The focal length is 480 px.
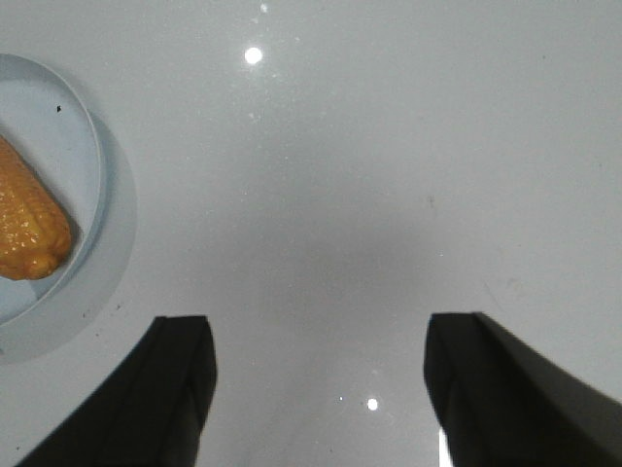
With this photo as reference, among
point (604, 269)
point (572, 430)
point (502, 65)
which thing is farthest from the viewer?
point (502, 65)

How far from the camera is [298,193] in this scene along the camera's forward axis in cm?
29.3

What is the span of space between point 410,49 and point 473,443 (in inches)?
10.28

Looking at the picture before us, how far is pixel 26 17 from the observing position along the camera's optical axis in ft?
1.126

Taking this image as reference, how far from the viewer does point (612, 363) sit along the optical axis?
0.829 ft

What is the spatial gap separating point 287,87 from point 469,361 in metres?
0.244

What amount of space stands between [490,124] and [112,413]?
10.27 inches

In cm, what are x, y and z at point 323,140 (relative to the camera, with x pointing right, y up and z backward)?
(1.0, 5.0, -29.6)

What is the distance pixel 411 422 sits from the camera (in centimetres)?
26.3

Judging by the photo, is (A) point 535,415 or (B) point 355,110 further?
(B) point 355,110

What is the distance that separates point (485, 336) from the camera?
0.099 metres

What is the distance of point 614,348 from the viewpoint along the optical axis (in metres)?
0.253

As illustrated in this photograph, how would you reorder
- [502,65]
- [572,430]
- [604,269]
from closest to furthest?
[572,430]
[604,269]
[502,65]

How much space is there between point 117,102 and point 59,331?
5.96 inches

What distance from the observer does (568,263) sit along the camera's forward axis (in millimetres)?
263

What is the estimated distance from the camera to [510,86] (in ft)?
0.929

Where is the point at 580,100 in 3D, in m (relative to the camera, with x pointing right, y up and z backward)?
(0.156, 0.069, -0.276)

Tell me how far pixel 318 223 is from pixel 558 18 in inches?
7.32

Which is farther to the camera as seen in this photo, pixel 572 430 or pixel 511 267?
pixel 511 267

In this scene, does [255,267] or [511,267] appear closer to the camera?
[511,267]

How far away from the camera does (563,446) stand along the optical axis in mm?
70

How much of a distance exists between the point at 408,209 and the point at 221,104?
13.7 cm

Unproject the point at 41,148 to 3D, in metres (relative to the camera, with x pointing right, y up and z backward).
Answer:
(-0.178, 0.049, -0.323)
